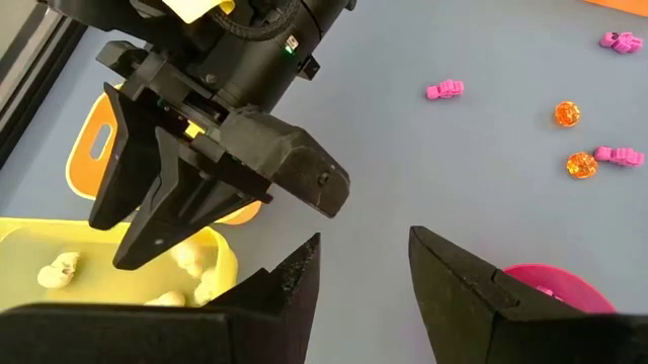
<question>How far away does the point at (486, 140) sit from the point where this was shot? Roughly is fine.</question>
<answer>Roughly 0.32 m.</answer>
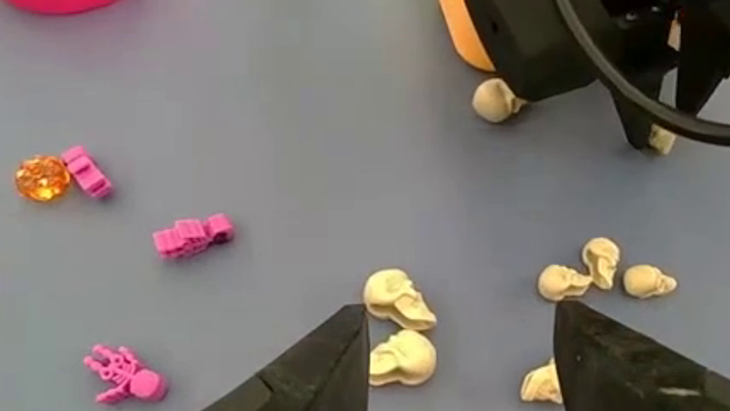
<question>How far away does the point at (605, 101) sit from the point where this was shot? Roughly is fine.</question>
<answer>Roughly 0.31 m.</answer>
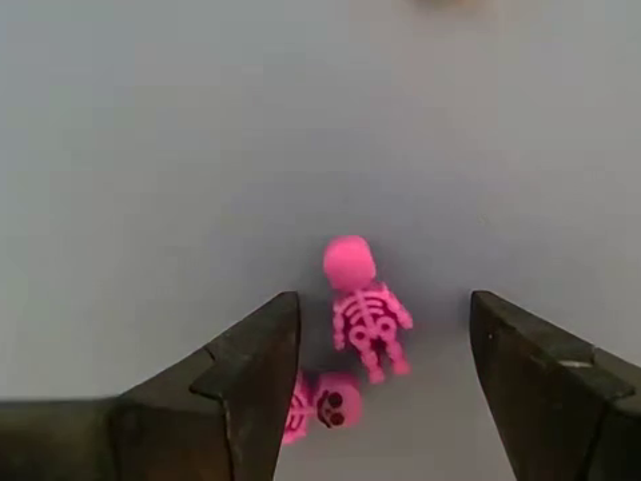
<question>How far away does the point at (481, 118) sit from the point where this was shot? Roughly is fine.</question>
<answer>Roughly 0.10 m.</answer>
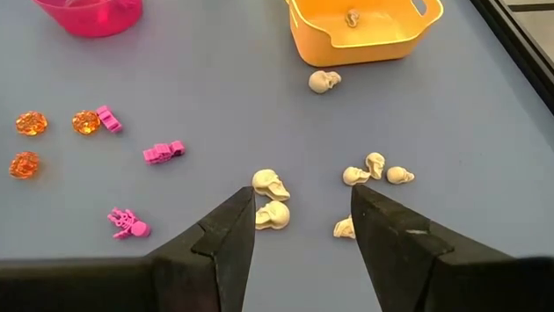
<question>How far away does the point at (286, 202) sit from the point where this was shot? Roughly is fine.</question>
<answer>Roughly 0.25 m.</answer>
